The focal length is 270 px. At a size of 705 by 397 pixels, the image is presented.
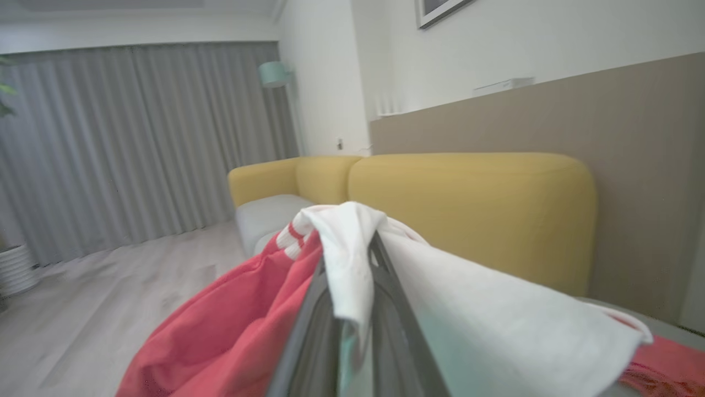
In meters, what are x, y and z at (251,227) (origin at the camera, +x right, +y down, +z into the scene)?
(-0.648, 0.105, 1.721)

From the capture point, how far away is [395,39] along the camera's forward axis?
1.81 meters

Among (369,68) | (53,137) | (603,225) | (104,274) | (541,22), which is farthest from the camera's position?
(53,137)

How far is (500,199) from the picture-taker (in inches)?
29.38

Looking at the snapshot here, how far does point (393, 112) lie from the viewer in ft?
6.39

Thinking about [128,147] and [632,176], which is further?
[128,147]

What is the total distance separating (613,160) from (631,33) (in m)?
0.47

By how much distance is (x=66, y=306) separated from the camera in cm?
170.5

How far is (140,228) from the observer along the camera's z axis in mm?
3026

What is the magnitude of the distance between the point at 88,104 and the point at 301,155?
229.6 centimetres

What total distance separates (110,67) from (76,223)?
1706 millimetres

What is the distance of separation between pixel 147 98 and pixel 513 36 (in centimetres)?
347.0

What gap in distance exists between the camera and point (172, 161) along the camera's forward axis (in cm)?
308.1

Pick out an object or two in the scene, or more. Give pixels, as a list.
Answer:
- garment (484,325)

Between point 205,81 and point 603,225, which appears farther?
point 205,81

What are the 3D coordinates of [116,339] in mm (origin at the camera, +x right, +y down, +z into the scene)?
(-1209, 658, 1313)

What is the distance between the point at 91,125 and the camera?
270.2 centimetres

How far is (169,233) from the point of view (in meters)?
3.16
